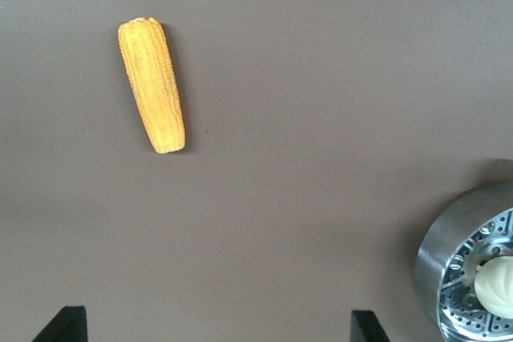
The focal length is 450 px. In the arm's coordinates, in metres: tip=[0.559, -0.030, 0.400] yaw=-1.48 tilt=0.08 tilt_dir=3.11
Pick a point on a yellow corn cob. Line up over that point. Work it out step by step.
Yellow corn cob: pixel (142, 39)
Going straight down, the gripper lands at: (243, 143)
Error right in the picture ≈ -0.107 m
Error up in the picture ≈ 0.124 m
Picture right, in the arm's axes = (cos(yaw), sin(yaw)) = (cos(-1.48), sin(-1.48)) = (0.091, -0.996)
Picture up, in the arm's axes = (-sin(yaw), cos(yaw)) = (0.996, 0.091)
Move = error right × picture right + error up × picture up = -0.107 × (0.091, -0.996) + 0.124 × (0.996, 0.091) = (0.114, 0.118) m
Target = tip + move = (0.559, -0.030) + (0.114, 0.118) = (0.673, 0.088) m
Distance to move = √(0.114² + 0.118²) = 0.164 m
Lined up before moving (within 0.02 m)? 0.164 ≥ 0.02, so no
